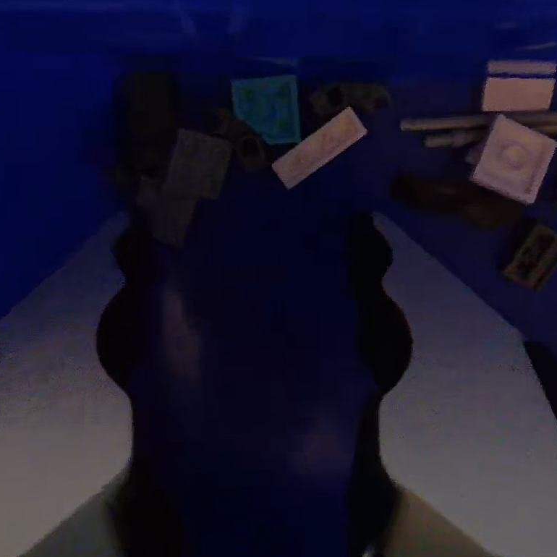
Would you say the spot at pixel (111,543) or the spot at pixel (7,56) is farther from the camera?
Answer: the spot at pixel (7,56)
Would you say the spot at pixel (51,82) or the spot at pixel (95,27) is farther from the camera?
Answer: the spot at pixel (51,82)
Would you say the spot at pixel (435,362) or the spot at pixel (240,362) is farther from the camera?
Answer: the spot at pixel (240,362)
